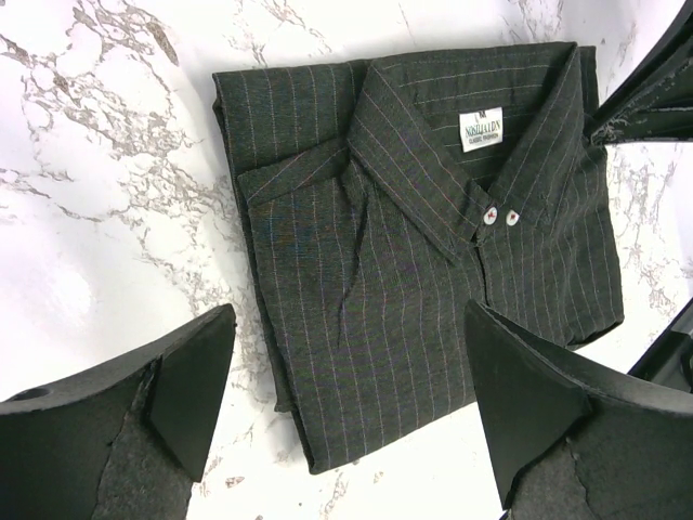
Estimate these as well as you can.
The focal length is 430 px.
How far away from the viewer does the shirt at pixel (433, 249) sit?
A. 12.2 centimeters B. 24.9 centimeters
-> B
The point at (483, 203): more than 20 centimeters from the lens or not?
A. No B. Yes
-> B
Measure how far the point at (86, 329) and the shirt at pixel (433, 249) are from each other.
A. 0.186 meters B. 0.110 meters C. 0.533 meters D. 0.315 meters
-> A
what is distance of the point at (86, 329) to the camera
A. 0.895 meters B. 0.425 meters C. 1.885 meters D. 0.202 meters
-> D
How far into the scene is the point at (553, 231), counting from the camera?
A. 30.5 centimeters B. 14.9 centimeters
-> A
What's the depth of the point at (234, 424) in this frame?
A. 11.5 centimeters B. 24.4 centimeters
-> B
